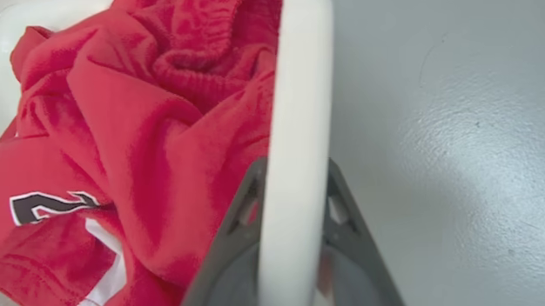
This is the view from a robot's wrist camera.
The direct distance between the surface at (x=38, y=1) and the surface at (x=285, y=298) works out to 250 mm.
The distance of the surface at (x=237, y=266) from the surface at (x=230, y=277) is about 2 mm.
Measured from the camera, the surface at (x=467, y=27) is 194 mm away.
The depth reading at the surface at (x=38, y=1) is 246 mm.
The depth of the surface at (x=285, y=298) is 70 mm.
